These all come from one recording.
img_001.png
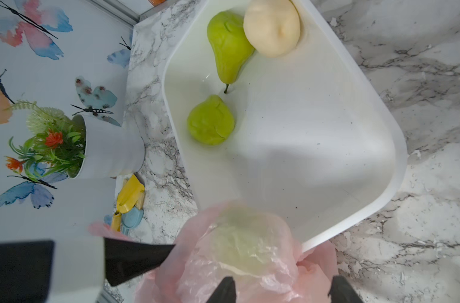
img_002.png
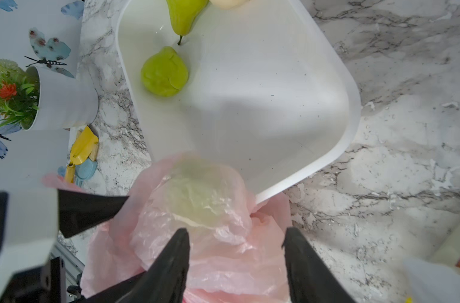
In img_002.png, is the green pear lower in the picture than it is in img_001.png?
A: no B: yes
A
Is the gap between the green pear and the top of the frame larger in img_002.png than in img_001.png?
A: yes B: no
B
